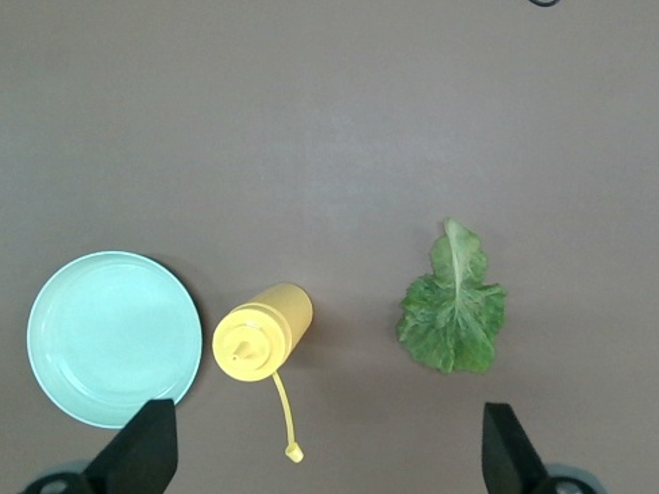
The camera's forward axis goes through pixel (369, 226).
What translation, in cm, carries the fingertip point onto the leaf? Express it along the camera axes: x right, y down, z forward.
10.2, 4.5, 41.2
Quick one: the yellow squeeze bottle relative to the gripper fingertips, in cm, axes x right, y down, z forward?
-8.2, 3.1, 26.2
